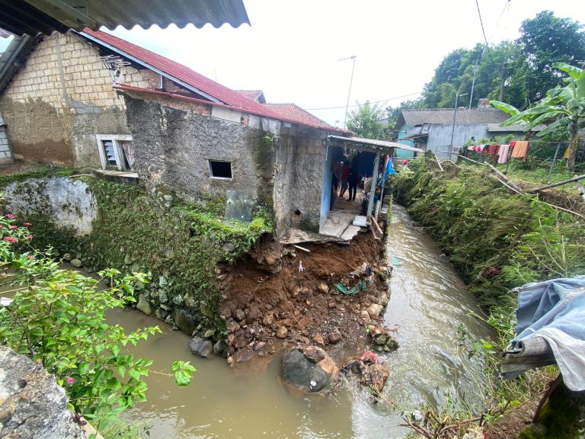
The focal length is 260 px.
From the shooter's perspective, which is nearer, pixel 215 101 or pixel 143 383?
pixel 143 383

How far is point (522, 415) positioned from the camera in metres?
3.42

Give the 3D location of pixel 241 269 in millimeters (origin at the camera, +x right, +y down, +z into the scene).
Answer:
(-1133, 1116, 5828)

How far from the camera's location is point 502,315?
18.9ft

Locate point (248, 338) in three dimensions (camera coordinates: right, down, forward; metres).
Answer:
(-0.95, 2.58, 5.64)

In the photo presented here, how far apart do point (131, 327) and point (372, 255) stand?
6550 mm

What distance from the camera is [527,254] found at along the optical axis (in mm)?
6801

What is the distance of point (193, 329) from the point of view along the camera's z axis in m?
5.83

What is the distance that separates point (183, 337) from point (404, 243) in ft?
32.5

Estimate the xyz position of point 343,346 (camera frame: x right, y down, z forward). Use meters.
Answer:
(1.19, 2.94, 6.04)

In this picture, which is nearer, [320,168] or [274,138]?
[274,138]

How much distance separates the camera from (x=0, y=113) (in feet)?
30.4

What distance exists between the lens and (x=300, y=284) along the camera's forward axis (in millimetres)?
6512

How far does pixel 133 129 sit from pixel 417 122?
25.8 metres

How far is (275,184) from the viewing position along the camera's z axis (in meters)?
5.82

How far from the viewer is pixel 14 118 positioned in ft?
30.1

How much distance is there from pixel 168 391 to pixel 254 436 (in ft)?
5.98

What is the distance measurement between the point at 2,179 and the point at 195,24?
9.36m

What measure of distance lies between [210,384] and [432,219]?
39.3ft

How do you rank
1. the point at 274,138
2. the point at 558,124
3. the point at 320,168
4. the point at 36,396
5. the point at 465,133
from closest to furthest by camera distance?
the point at 36,396 < the point at 274,138 < the point at 320,168 < the point at 558,124 < the point at 465,133

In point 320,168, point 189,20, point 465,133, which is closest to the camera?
point 189,20

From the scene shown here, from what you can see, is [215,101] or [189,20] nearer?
[189,20]

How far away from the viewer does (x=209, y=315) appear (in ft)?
18.3
